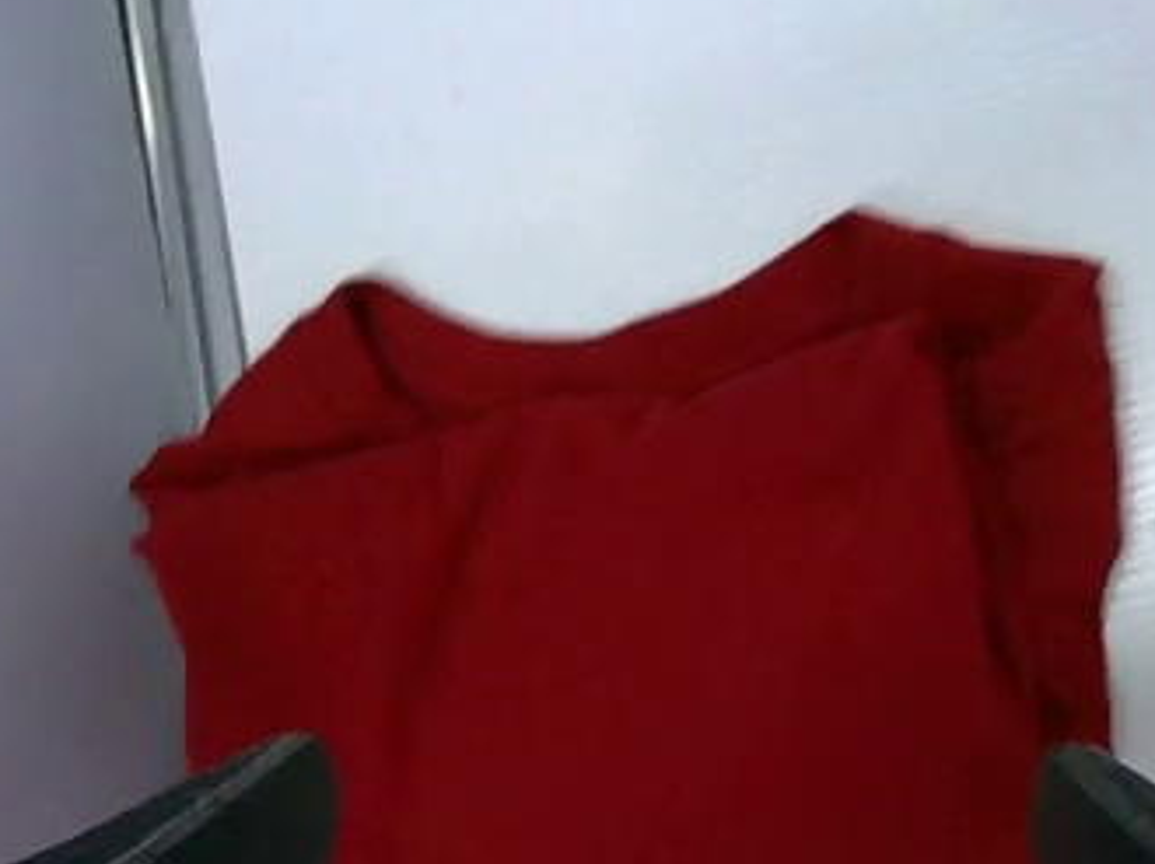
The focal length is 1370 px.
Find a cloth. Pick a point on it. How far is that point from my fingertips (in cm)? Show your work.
Where the fingertips would meet: at (680, 765), depth ≈ 14.9 cm
Cloth: at (687, 624), depth ≈ 35.0 cm
Ahead = object depth - fingertip depth = 35.0 - 14.9 = 20.1 cm
Right of the fingertips ≈ -0.6 cm
Down from the fingertips ≈ -1.3 cm
Total distance = √(ahead² + right² + down²) = √(20.1² + (-0.6)² + (-1.3)²) = 20.2 cm
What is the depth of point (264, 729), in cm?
39.1
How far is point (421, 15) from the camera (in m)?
0.412
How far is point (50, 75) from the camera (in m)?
0.465
